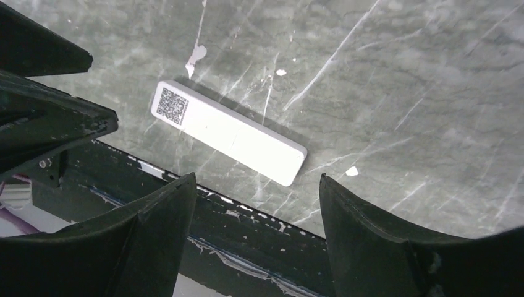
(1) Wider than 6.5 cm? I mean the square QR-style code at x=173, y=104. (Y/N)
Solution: N.
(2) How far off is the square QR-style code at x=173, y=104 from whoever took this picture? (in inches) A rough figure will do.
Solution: Approx. 10 in.
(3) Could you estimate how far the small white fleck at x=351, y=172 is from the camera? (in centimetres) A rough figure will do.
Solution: Approx. 24 cm.
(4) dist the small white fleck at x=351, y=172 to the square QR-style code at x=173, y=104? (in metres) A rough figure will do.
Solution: Approx. 0.17 m.
